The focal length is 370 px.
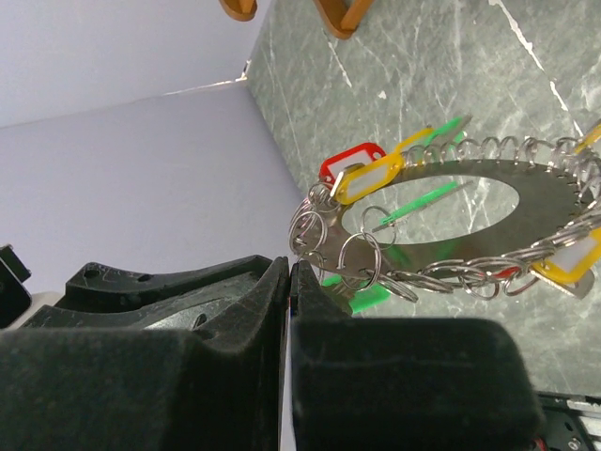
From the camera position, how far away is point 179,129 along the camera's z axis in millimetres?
767

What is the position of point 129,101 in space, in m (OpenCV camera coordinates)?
(-0.360, -0.246, 0.740)

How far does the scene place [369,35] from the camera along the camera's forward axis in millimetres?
491

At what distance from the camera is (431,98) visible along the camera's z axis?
44.6cm

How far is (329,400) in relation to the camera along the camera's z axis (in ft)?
0.109

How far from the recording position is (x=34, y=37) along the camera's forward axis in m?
0.522

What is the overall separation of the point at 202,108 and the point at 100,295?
68.1cm

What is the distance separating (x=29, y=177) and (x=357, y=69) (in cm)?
58.1

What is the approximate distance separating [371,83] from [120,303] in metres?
0.445

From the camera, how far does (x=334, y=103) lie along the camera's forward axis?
59.9 centimetres

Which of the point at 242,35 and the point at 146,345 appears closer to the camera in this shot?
the point at 146,345

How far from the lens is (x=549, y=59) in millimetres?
331

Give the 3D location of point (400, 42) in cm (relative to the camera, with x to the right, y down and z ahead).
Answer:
(11.6, -22.4, 45.6)

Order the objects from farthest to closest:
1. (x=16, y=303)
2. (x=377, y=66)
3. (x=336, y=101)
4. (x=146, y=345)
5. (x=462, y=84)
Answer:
(x=336, y=101) → (x=377, y=66) → (x=462, y=84) → (x=16, y=303) → (x=146, y=345)

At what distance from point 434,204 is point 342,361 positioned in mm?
494

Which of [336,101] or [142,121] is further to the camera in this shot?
[142,121]

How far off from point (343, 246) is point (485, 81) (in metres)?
0.320

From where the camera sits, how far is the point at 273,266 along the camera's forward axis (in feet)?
0.436

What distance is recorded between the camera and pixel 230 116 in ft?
2.699

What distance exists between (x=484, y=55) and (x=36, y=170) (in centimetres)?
71.4

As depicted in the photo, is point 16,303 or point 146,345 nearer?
point 146,345

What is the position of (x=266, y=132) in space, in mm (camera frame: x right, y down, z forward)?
(-94, -208, 845)

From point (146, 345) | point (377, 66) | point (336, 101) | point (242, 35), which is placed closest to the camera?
point (146, 345)
